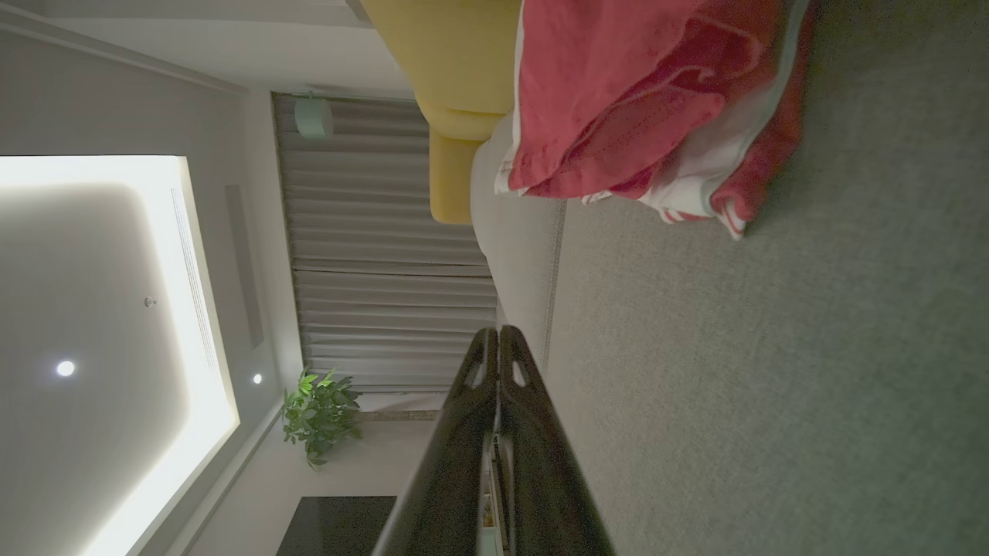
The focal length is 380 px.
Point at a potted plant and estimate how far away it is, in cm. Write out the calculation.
Position in the image: (320, 412)
Edge pixels: (285, 439), (349, 389)
Apparent size = sqrt((349 - 285)^2 + (439 - 389)^2) = 81 px
Actual size: about 69.9 cm
Distance = focal length * actual size / apparent size = 380 * 69.9 / 81 = 327.9 cm
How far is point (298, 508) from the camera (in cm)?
270.0
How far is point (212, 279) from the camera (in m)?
2.89
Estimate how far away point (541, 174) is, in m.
0.17
